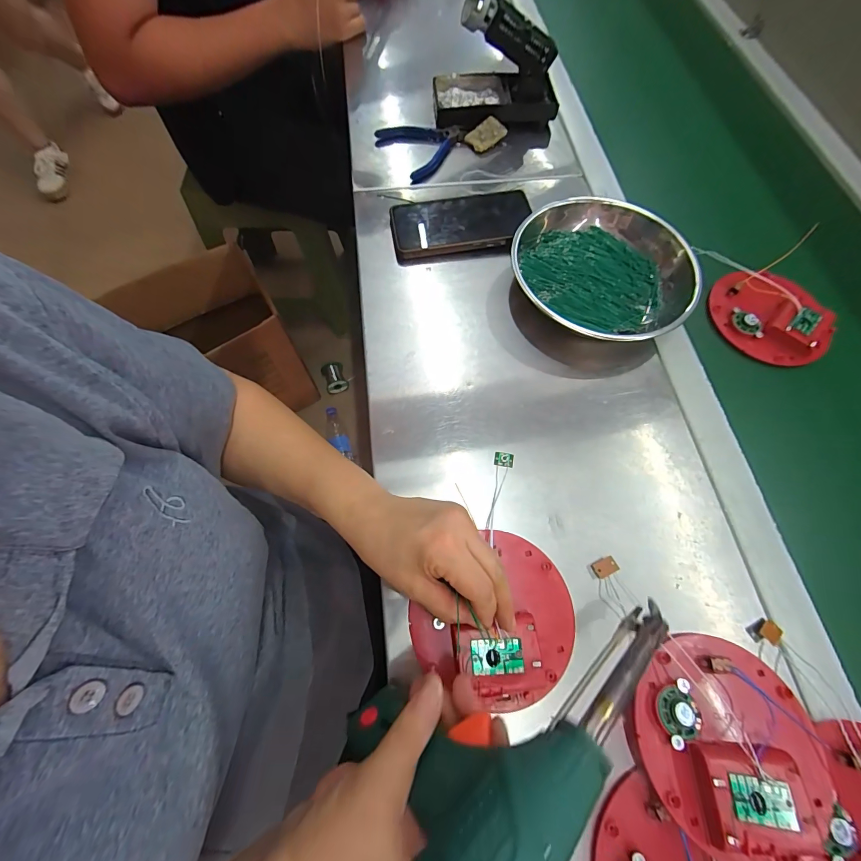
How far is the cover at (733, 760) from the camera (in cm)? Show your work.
Edge pixels: (676, 633), (803, 860)
Physical size ≈ 17.5 cm
Apparent size = √((803 - 676)² + (860 - 633)²) = 260 px
Focal length ≈ 380 px
Depth = focal length × physical size / apparent size = 380 × 17.5 / 260 = 25.6 cm
